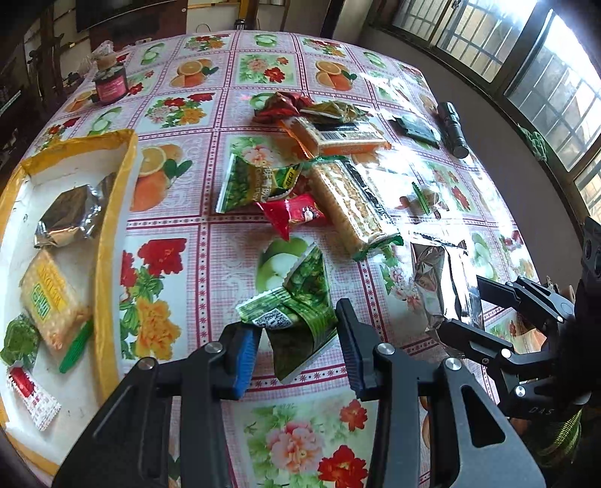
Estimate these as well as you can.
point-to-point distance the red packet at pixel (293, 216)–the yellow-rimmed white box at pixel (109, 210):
13 cm
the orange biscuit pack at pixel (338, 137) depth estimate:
22 cm
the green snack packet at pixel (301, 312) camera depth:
9 cm
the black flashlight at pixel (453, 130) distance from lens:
32 cm
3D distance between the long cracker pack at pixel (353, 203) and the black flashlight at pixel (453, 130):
34 cm
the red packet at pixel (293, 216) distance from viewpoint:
16 cm
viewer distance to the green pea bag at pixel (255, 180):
16 cm
